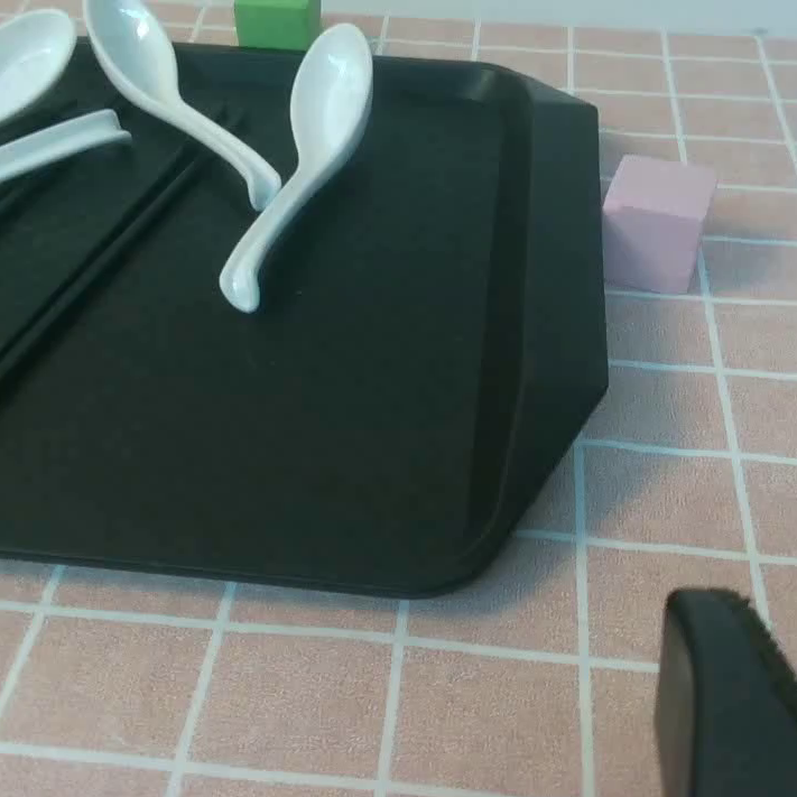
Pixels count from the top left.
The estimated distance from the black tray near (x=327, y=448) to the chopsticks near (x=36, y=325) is 0.124m.
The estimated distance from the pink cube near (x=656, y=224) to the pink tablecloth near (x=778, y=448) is 0.095m.
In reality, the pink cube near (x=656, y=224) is 0.036m wide.
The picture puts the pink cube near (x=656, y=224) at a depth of 0.368m.
